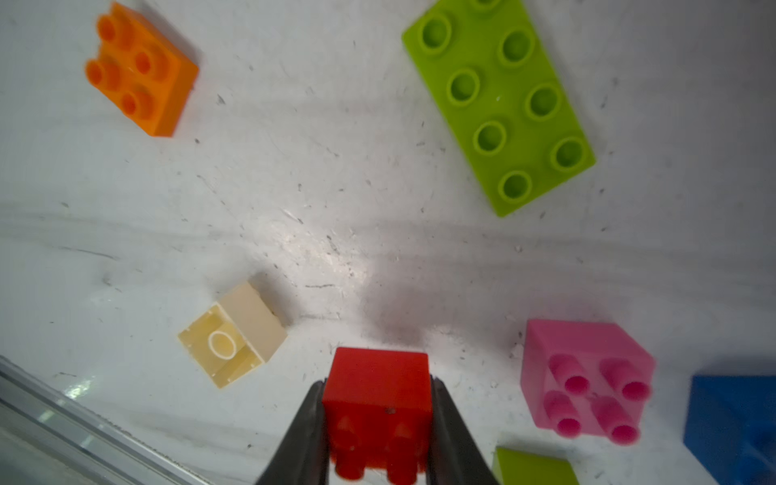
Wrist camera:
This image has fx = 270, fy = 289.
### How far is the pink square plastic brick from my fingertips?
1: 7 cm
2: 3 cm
1

